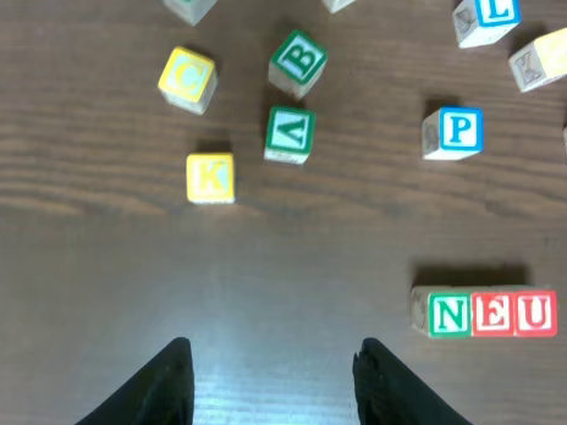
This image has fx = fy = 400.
Q: In the wrist camera image, does the block at (550, 59) need to be moved right or left to be at the yellow-topped cube at (210, 165)?
A: left
Q: Which side of the wooden cube at (188, 78) are the gripper jaws on in the image, right or left?
A: right
